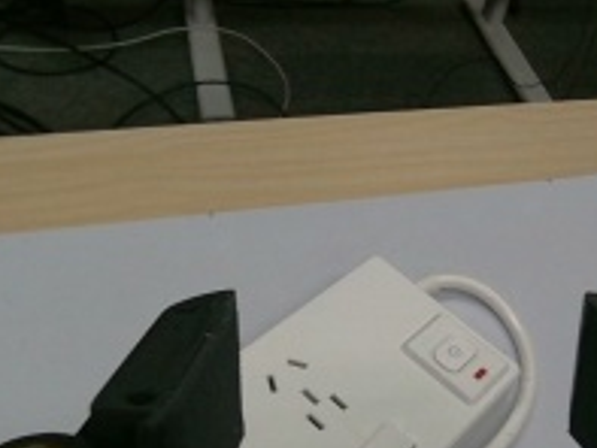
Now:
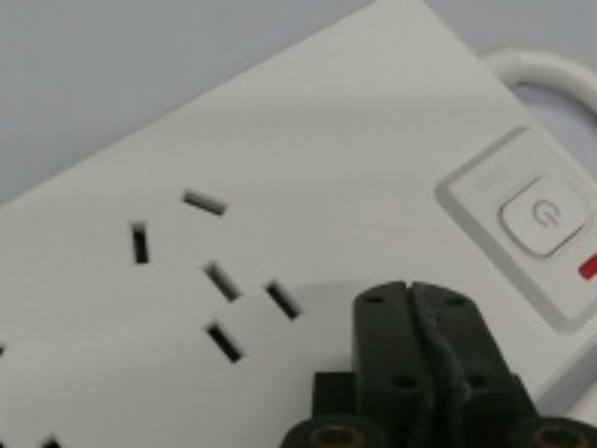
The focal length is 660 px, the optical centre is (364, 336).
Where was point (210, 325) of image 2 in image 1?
[308, 415]
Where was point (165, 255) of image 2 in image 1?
[283, 388]
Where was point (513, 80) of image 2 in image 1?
[437, 289]
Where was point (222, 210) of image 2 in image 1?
[306, 366]
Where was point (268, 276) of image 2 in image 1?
[330, 392]
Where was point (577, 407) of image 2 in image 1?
[487, 445]
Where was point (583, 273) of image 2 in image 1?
[476, 377]
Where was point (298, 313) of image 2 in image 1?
[346, 407]
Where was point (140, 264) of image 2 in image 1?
[274, 393]
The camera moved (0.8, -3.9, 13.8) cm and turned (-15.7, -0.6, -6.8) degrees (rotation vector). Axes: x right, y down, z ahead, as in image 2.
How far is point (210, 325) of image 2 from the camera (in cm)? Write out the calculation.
Same point in image 1: (308, 415)
Lens distortion: small
Without the rotation = (308, 415) rotated by (15.7, 0.6, 6.8) degrees = (316, 227)
Disparity in x = 316 - 210 = 106 px
Pixels from centre = 316 - 364 = -48 px
Depth = (focal length * move right - pixels from centre * move ahead) / disparity = (660 * 0.8 - (-48) * 13.8) / 106 = (528 - (-662.4)) / 106 = 1190.4 / 106 = 11.2 cm
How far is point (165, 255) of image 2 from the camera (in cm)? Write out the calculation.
Same point in image 1: (283, 388)
Lens distortion: small
Without the rotation = (283, 388) rotated by (15.7, 0.6, 6.8) degrees = (294, 196)
Disparity in x = 294 - 165 = 129 px
Pixels from centre = 294 - 364 = -70 px
Depth = (focal length * move right - pixels from centre * move ahead) / disparity = (660 * 0.8 - (-70) * 13.8) / 129 = (528 - (-966)) / 129 = 1494 / 129 = 11.6 cm
